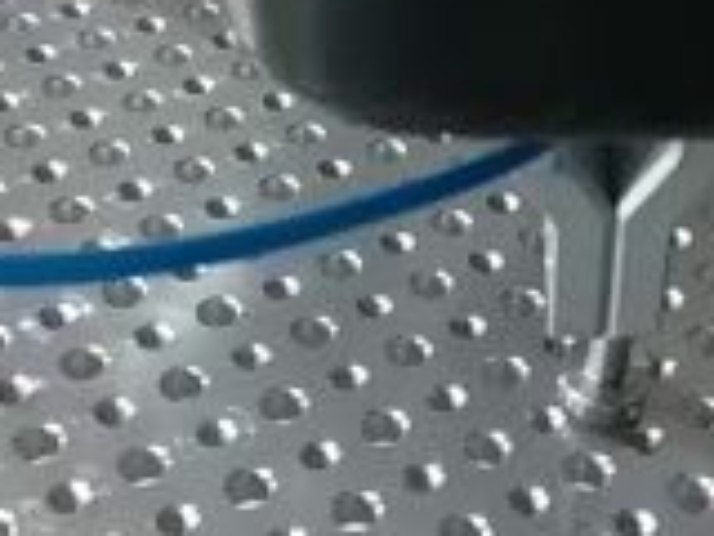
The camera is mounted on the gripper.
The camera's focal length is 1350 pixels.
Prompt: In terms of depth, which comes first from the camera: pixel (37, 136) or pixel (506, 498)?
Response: pixel (506, 498)

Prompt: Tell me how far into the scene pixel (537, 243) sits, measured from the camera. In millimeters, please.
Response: 297 mm

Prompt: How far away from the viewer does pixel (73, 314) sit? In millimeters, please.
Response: 283 mm

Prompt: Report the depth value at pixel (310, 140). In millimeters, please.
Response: 325 mm

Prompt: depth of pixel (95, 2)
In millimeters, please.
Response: 361 mm

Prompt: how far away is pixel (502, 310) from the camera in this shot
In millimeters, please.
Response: 282 mm

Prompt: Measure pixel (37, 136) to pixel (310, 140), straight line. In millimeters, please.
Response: 62 mm

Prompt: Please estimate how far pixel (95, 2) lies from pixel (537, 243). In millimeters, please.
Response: 140 mm

